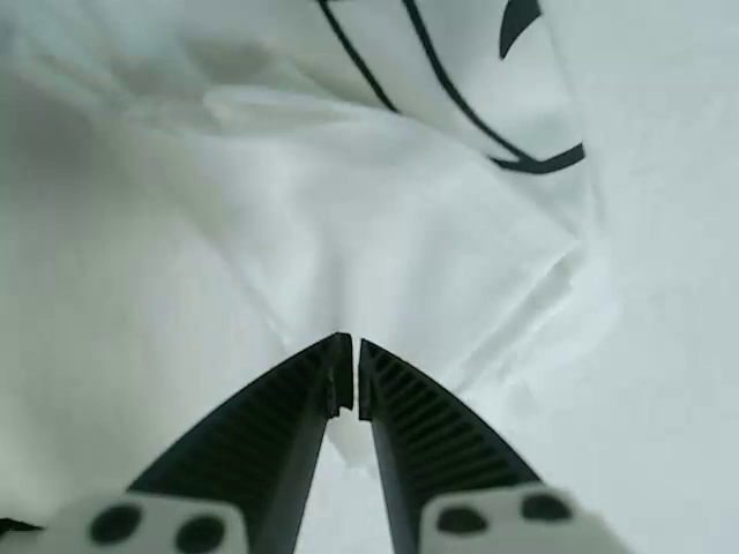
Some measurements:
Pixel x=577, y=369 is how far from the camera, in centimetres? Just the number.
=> 20.3
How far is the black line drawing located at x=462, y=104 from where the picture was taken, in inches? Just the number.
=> 6.2
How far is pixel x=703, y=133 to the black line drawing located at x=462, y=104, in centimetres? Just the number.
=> 7.4
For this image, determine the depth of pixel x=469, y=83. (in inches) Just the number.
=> 6.1
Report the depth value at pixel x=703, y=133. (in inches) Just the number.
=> 6.3
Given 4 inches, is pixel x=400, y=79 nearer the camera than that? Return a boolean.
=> False
